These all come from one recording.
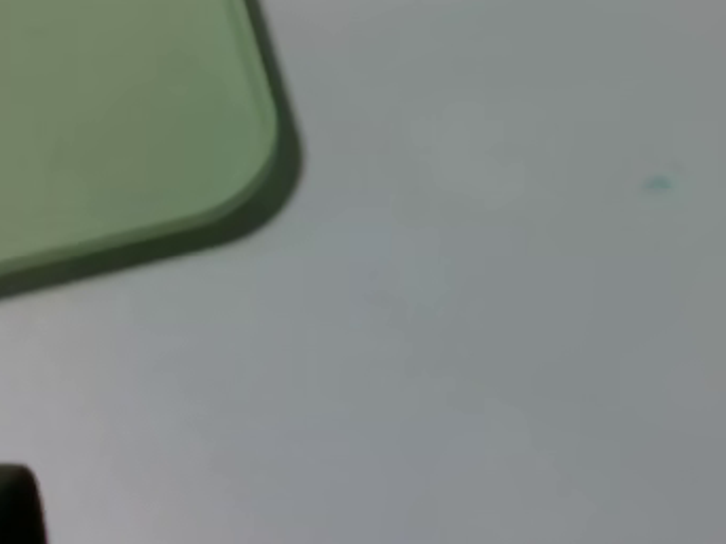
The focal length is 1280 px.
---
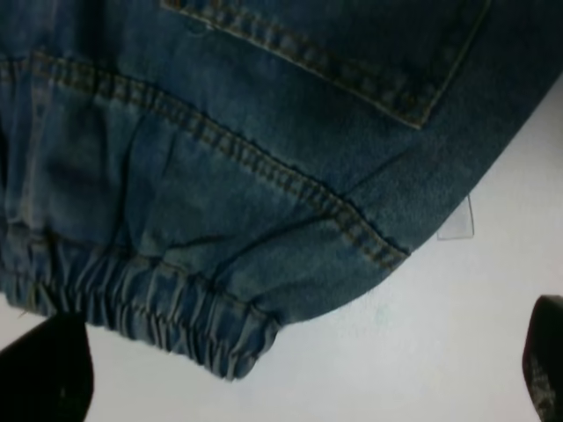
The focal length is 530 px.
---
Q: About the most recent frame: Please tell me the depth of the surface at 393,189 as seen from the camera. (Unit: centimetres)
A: 19
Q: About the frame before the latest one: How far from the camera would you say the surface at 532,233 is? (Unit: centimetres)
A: 40
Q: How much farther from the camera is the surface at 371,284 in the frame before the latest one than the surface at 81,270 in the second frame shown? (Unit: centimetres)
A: 16
